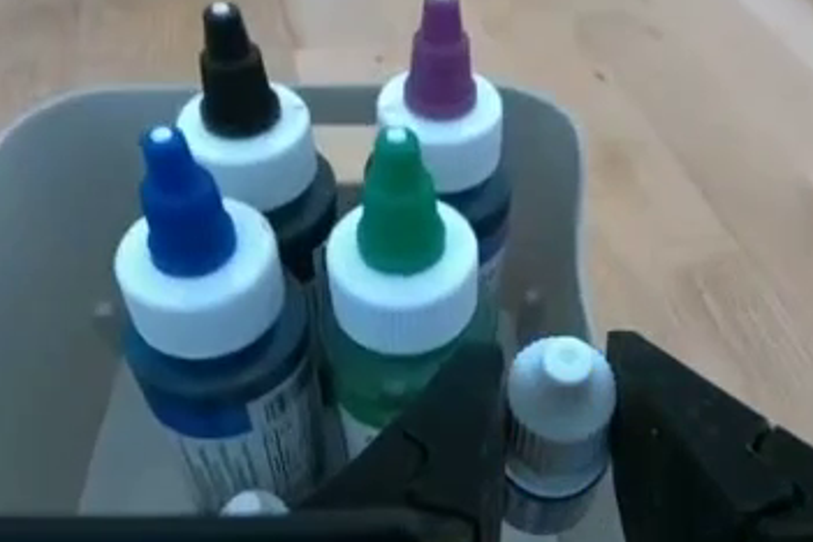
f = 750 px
If the wrist camera rolled 180 degrees about its lens axis, on which side of the small bottle at (216,348) would the white cap at (561,383) appear, left or right?
Left

Would a rightward swipe starting at the white cap at (561,383), as seen by the camera, head toward the small bottle at (216,348)?
No

